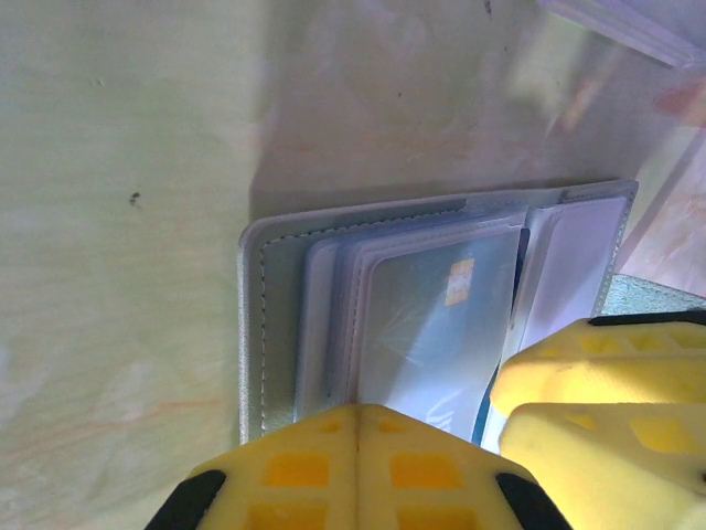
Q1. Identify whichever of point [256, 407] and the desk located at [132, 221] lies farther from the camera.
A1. point [256, 407]

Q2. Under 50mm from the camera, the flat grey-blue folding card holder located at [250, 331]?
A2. no

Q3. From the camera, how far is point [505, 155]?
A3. about 11.2cm

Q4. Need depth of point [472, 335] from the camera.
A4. about 11.5cm

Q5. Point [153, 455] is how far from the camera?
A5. about 8.0cm

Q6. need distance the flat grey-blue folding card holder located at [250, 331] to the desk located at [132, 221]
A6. about 3.0cm

